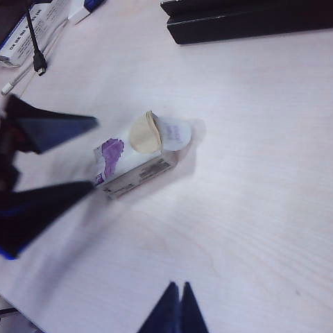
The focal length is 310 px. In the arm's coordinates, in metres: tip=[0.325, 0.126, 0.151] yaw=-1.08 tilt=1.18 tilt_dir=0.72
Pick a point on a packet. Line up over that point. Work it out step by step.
Packet: pixel (135, 160)
Where the gripper would land: (299, 332)
Error right in the picture: about -0.118 m
Error up in the picture: about 0.134 m
Picture right, in the arm's axes = (cos(yaw), sin(yaw)) = (cos(-1.08), sin(-1.08)) = (0.471, -0.882)
Picture up, in the arm's axes = (-sin(yaw), cos(yaw)) = (0.882, 0.471)
Move = error right * picture right + error up * picture up = -0.118 * (0.471, -0.882) + 0.134 * (0.882, 0.471) = (0.063, 0.167) m
New position = tip + move = (0.325, 0.126) + (0.063, 0.167) = (0.388, 0.293) m
Distance to move = sqrt(0.063^2 + 0.167^2) = 0.178 m
Lined up before the move (within 0.02 m)? 0.178 >= 0.02, so no
